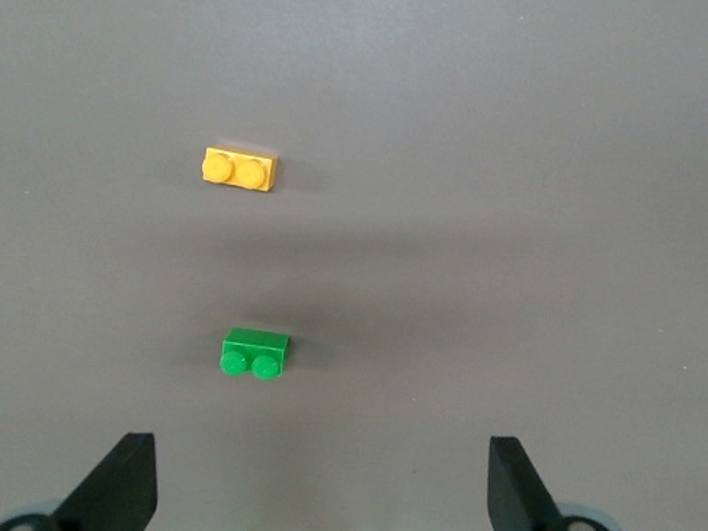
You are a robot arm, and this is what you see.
how far sideways is the yellow block from the tool tip
=> 114 mm to the left
Do I correct left or right to get aligned with the green two-stud brick?
=> Left
Would a 600 mm advance of the TCP along its approach vector fall short of the yellow block? (Y/N)
=> N
I'd like the distance from the camera to the green two-stud brick.
=> 574 mm
Does pointing the jaws straight at the yellow block require an upward or a downward shift in the gripper camera image?
=> Up
